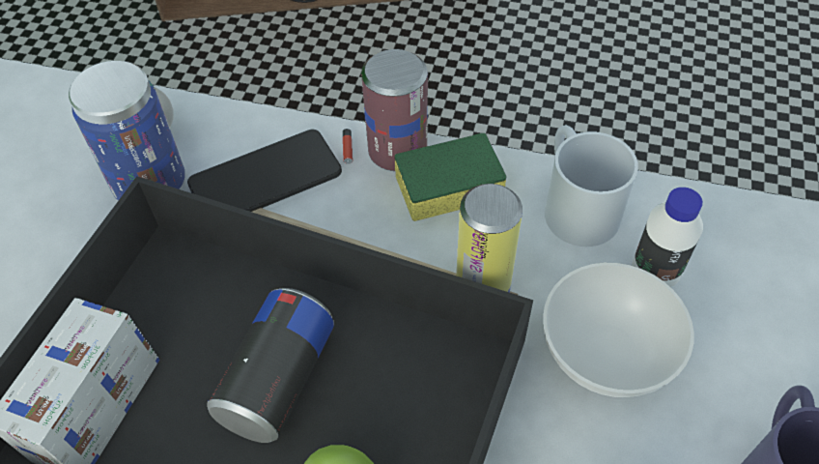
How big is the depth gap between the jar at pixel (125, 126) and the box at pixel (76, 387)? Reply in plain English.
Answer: Something like 4.5 in.
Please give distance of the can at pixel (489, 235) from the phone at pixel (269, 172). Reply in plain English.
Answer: Around 12.0 in, point to point.
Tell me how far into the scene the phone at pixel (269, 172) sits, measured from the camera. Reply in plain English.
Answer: The camera is 34.3 in from the phone at pixel (269, 172).
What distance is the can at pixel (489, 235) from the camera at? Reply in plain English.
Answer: Roughly 26.3 in.
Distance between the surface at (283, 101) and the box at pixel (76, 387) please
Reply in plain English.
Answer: My estimate is 50.3 in.
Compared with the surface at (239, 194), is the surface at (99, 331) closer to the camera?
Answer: Yes.
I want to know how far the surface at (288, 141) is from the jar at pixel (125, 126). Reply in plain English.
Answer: That's roughly 7.6 in.
